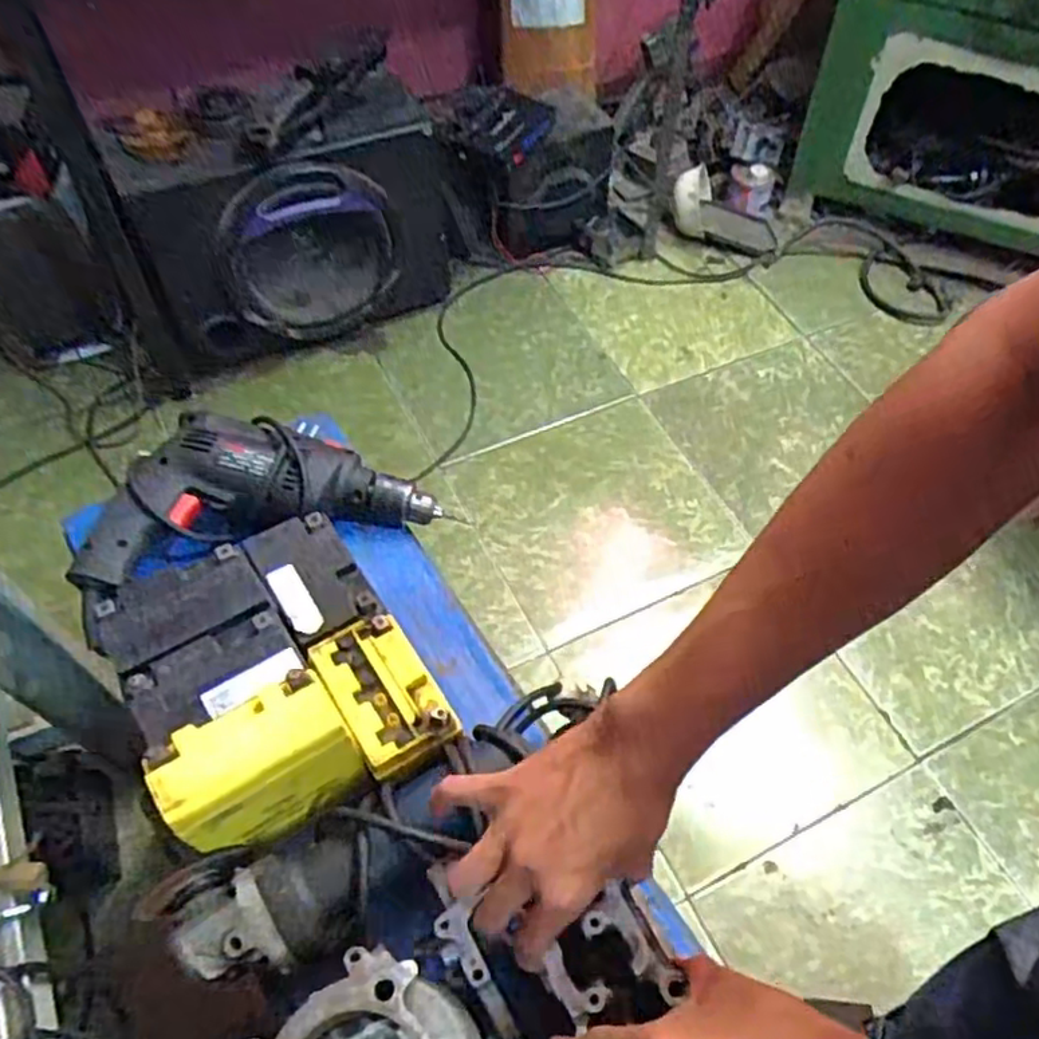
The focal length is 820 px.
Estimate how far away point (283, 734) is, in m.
0.524
